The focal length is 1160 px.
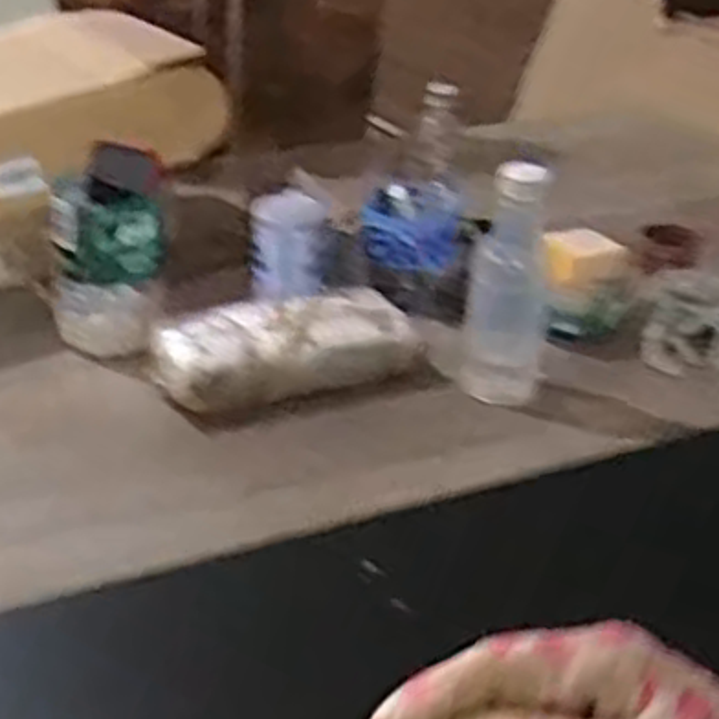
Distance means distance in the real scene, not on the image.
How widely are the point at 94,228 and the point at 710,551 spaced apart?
609mm

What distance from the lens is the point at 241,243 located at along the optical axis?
132.2 centimetres

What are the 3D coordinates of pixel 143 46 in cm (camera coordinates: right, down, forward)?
(-24.5, -35.5, 130.2)

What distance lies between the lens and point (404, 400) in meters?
1.072

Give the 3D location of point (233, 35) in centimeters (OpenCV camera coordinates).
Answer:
(-17.7, -45.5, 162.1)

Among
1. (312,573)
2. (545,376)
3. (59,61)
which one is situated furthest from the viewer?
(59,61)

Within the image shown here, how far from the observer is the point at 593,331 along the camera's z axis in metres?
1.214

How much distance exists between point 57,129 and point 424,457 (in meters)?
0.478

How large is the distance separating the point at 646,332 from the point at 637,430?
0.497 ft

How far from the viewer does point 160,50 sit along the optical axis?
1.307 meters

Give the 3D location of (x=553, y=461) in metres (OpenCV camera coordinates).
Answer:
(0.171, 0.090, 1.047)

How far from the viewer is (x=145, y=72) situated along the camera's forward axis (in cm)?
118.2

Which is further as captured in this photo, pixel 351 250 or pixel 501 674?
pixel 351 250

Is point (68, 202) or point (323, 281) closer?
point (68, 202)

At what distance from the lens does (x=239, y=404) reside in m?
1.040

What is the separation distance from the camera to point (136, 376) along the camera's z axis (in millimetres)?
1111

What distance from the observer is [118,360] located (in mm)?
1123

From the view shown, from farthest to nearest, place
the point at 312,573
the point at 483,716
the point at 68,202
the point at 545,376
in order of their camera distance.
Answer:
the point at 545,376
the point at 68,202
the point at 312,573
the point at 483,716

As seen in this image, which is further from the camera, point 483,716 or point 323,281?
point 323,281

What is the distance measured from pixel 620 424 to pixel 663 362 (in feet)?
0.434

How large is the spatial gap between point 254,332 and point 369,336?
11.5 centimetres

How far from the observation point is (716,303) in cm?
122.8

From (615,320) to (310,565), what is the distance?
0.693m
